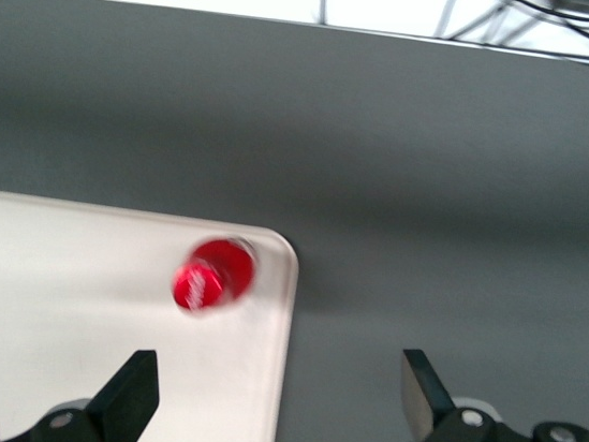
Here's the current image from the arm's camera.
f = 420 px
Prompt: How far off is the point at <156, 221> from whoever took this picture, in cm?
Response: It's about 40.6 centimeters away.

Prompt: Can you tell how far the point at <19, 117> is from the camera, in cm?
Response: Maybe 40.4 centimeters.

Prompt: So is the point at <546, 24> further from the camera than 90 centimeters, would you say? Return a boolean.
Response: False

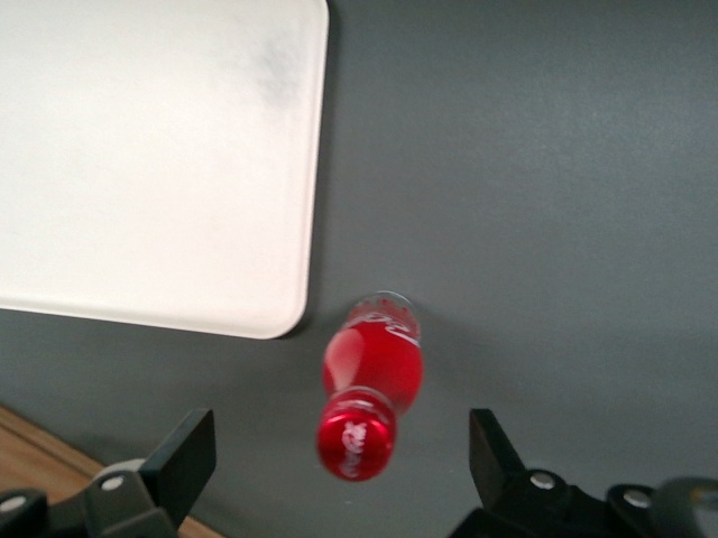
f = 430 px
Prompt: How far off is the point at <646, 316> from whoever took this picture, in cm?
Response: It's about 31.0 centimeters away.

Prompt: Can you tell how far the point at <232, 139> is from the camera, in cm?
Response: Maybe 32.1 centimeters.

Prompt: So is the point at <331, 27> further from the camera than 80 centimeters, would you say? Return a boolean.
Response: False

